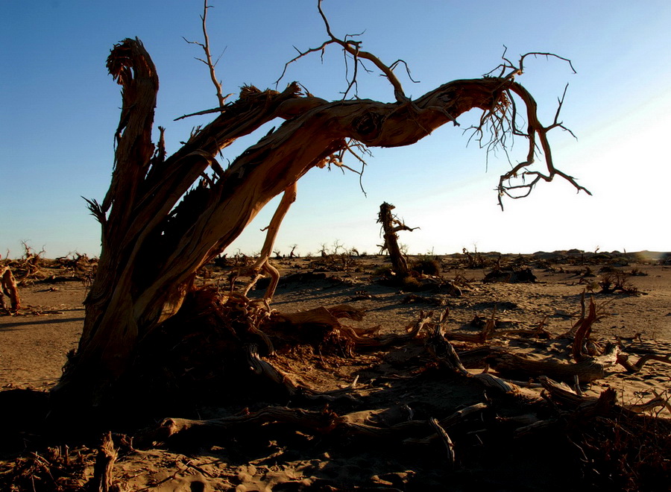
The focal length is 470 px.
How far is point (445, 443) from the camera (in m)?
3.465
